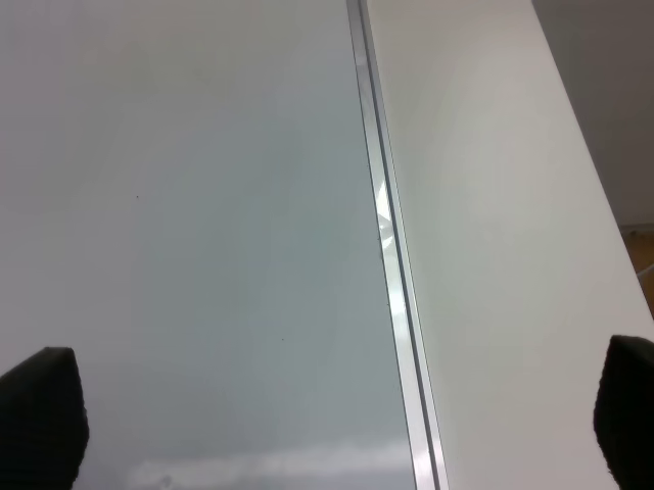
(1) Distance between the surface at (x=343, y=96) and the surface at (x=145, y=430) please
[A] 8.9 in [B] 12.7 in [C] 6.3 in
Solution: B
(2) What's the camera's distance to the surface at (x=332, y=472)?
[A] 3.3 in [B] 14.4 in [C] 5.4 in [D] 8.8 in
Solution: B
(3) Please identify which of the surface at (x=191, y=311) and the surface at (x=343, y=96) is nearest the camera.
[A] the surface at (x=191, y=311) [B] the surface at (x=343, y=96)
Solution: A
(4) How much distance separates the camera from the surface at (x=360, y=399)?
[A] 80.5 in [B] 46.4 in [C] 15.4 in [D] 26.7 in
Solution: C
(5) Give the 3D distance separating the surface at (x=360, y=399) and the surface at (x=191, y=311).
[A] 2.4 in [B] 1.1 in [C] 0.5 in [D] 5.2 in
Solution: D
